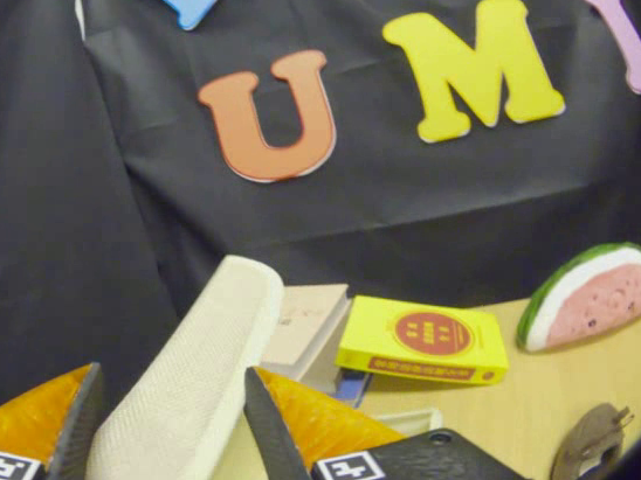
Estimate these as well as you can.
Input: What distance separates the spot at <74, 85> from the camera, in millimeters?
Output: 782 millimeters
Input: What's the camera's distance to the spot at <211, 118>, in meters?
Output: 0.882 meters
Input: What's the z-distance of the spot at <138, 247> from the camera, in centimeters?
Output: 93.0 centimeters
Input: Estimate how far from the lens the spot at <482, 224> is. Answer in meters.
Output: 0.804 meters
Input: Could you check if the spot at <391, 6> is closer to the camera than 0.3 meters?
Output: No
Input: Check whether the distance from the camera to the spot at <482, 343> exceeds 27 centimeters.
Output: Yes
